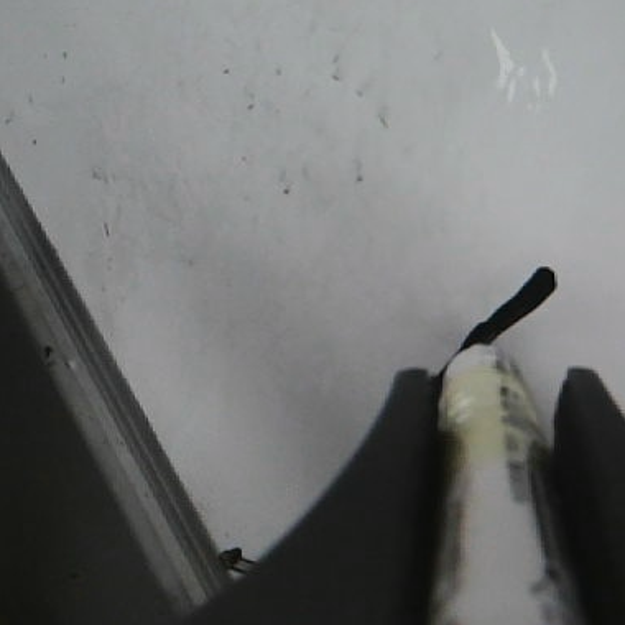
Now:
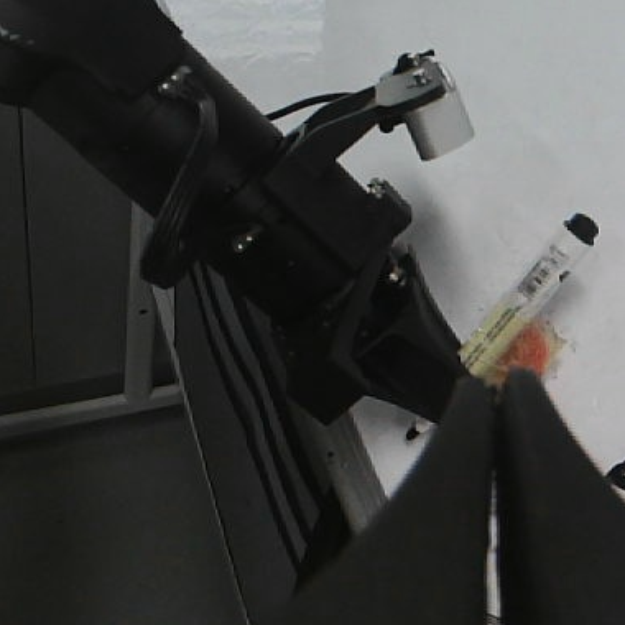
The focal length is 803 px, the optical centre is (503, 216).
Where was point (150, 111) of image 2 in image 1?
moved
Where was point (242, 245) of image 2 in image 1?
moved
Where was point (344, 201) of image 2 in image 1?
moved
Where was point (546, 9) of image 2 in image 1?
out of view
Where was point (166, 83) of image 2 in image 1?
moved
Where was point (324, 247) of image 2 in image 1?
moved
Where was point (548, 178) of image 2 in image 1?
out of view
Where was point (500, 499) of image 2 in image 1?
on the gripper
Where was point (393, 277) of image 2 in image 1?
out of view
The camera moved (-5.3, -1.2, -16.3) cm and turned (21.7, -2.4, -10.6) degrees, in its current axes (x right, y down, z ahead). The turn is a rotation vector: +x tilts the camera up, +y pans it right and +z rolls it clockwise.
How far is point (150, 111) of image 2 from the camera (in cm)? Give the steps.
Match in image 1: it moved, so can't triangulate
Estimated depth ≈ 28.4 cm
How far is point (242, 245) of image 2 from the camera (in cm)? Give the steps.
Match in image 1: it moved, so can't triangulate
Estimated depth ≈ 29.9 cm
